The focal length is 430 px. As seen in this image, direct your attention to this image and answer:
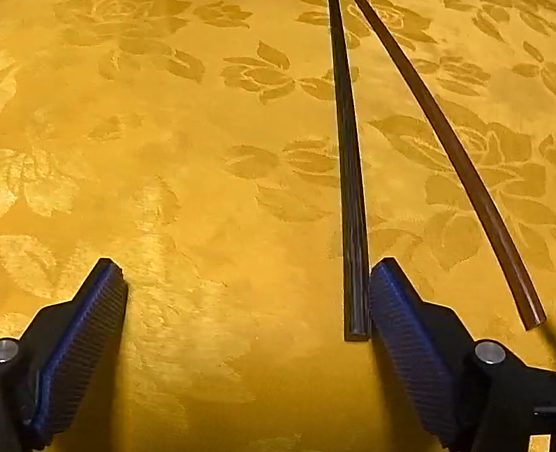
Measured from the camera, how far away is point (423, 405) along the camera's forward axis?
80 mm

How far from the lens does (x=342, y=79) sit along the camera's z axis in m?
0.191

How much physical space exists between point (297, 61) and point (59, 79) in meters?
0.114

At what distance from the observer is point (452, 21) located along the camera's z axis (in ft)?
0.785

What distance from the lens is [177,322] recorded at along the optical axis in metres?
0.124

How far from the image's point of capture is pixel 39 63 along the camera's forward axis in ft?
0.580

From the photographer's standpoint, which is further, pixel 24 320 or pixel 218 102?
pixel 218 102

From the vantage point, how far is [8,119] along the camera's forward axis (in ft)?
0.513

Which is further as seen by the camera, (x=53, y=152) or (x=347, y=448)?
(x=53, y=152)

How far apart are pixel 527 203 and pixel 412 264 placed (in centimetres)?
6.8

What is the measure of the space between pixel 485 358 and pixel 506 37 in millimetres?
249

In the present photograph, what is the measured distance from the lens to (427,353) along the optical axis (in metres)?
0.083

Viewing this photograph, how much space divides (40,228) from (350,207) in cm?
10.9

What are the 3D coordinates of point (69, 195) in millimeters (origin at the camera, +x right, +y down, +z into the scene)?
(-74, -9, 141)

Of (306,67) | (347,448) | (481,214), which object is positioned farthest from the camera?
(306,67)

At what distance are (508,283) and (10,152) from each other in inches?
7.83

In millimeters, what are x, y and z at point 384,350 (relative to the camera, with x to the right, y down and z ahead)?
(33, 39, 127)

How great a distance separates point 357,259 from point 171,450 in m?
0.082

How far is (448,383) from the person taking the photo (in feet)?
0.244

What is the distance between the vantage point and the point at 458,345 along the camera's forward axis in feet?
0.273

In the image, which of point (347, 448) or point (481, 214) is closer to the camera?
point (347, 448)

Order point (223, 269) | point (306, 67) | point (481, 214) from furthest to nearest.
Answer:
point (306, 67) → point (481, 214) → point (223, 269)

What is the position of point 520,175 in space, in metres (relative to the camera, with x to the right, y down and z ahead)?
(0.111, -0.019, 0.173)
